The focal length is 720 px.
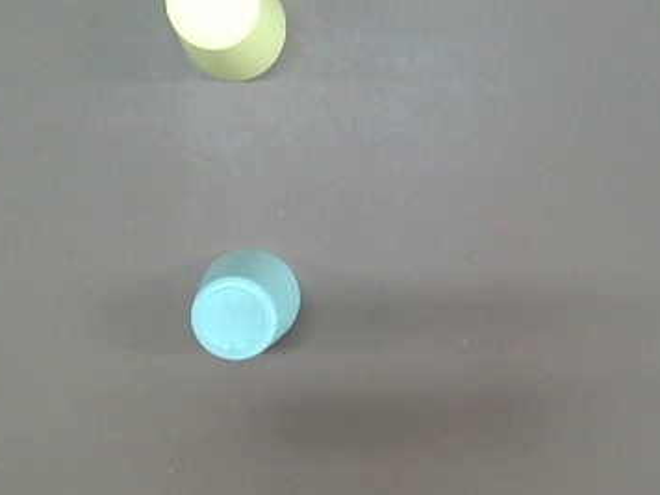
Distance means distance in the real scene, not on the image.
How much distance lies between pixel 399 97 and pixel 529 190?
0.389 ft

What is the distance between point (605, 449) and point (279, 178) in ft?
1.103

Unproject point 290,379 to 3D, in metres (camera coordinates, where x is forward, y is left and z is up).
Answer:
(0.560, 0.031, -0.104)

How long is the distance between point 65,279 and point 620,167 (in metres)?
0.428

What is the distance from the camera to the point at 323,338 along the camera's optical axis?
55.5 cm

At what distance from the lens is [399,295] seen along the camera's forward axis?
55.0 centimetres

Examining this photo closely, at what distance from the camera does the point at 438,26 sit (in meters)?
0.527

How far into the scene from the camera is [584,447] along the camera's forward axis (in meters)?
0.557

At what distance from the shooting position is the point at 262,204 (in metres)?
0.546

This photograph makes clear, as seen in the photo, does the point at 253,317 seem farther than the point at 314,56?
No

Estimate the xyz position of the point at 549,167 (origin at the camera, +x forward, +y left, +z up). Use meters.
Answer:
(0.535, -0.164, 0.059)

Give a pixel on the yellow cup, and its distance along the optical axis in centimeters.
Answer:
[225,12], 45.1 centimeters

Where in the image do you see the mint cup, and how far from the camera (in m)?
(247, 306), 0.469 m

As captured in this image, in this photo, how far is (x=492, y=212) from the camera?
0.540 meters

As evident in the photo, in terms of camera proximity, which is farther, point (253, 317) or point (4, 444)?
point (4, 444)

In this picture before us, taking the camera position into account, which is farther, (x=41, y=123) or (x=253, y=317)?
(x=41, y=123)

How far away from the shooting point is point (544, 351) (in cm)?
55.0

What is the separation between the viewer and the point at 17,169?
55.0 cm

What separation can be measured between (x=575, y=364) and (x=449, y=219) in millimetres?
153
